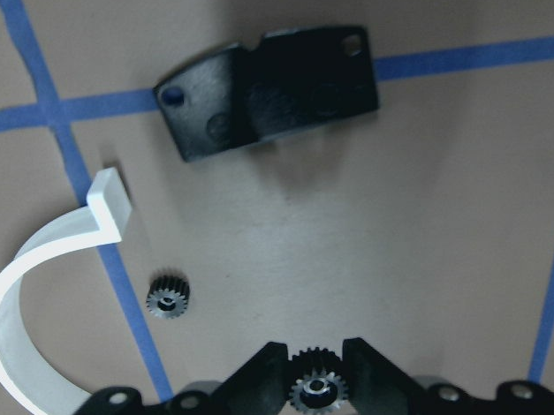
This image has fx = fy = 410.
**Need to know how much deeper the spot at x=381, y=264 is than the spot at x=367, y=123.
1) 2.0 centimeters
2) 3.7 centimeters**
2) 3.7 centimeters

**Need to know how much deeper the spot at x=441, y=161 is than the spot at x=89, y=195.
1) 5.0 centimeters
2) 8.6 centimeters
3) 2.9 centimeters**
3) 2.9 centimeters

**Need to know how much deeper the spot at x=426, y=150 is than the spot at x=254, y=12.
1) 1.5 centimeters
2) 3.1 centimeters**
2) 3.1 centimeters

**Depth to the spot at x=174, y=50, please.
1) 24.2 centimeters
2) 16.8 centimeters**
2) 16.8 centimeters

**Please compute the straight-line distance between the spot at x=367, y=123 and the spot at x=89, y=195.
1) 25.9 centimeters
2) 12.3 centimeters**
2) 12.3 centimeters

